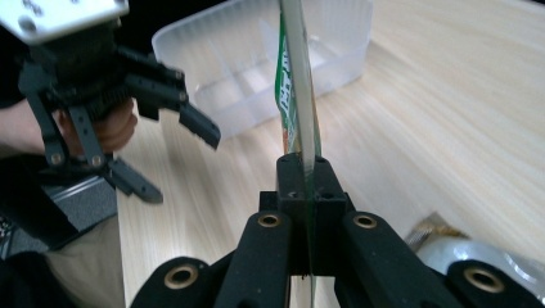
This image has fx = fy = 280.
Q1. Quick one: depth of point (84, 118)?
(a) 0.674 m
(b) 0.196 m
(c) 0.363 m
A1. b

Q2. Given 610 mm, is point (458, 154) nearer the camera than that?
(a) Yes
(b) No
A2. a

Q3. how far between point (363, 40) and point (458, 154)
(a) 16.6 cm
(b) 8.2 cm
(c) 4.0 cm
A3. a

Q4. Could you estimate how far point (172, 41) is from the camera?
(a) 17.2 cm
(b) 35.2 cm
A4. b

